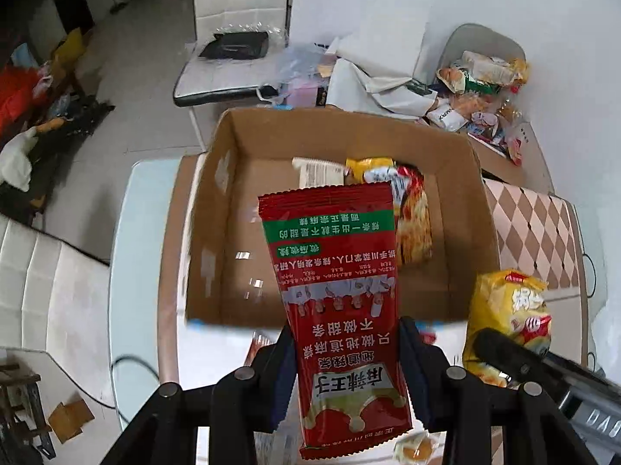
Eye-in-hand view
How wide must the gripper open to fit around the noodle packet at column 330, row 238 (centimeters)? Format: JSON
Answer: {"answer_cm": 4}
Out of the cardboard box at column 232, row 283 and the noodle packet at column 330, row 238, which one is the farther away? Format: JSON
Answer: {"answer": "cardboard box"}
